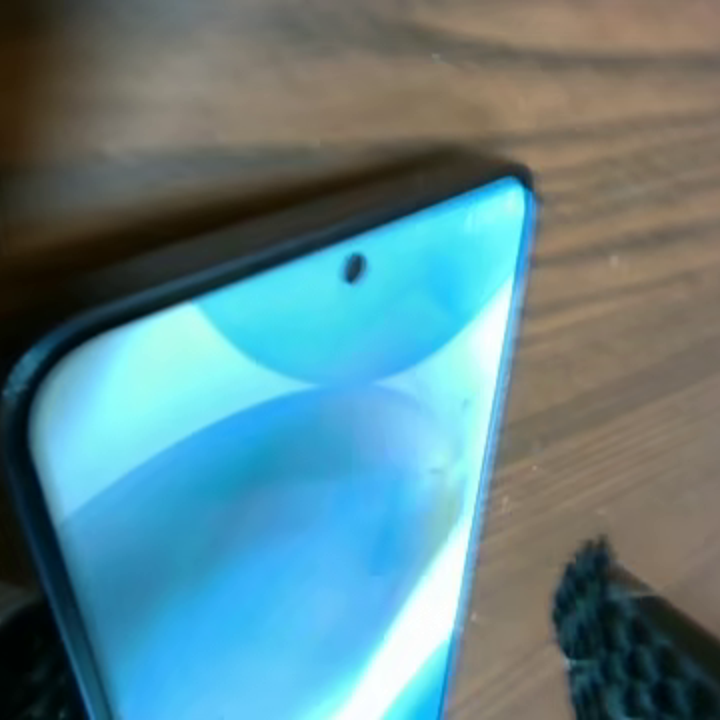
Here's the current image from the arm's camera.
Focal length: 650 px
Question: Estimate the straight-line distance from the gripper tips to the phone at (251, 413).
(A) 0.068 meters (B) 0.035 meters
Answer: (B)

